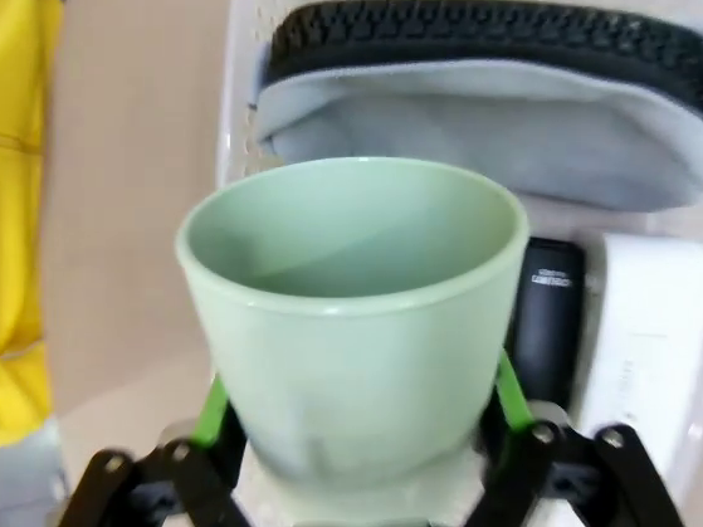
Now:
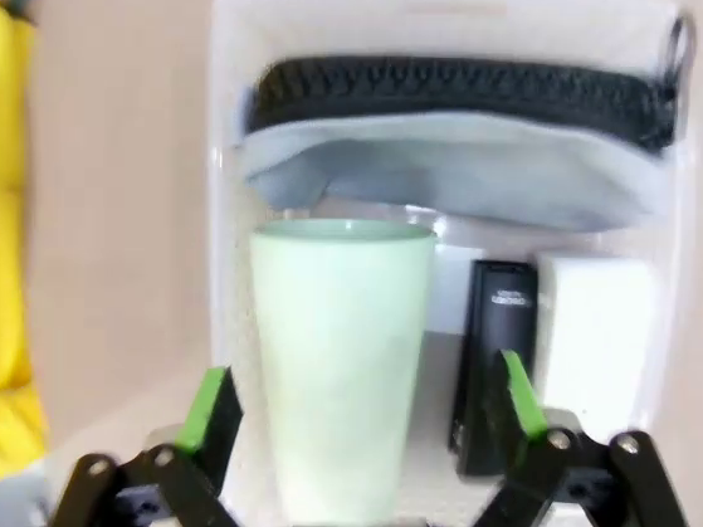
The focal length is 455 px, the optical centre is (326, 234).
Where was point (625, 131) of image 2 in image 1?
[680, 93]
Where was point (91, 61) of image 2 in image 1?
[114, 21]
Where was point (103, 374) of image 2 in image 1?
[105, 345]
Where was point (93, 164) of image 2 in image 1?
[109, 125]
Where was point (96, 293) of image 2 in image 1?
[102, 260]
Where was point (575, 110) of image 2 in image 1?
[625, 62]
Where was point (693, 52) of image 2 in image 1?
out of view
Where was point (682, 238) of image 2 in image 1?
out of view
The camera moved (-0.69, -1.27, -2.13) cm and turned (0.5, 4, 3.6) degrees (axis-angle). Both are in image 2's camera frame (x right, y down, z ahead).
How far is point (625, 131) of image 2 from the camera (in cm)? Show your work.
Same point in image 1: (680, 93)
Lens distortion: too large to triangulate
Depth ≈ 13.6 cm
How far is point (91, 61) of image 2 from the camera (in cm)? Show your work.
Same point in image 1: (114, 21)
Lens distortion: too large to triangulate
Depth ≈ 29.9 cm
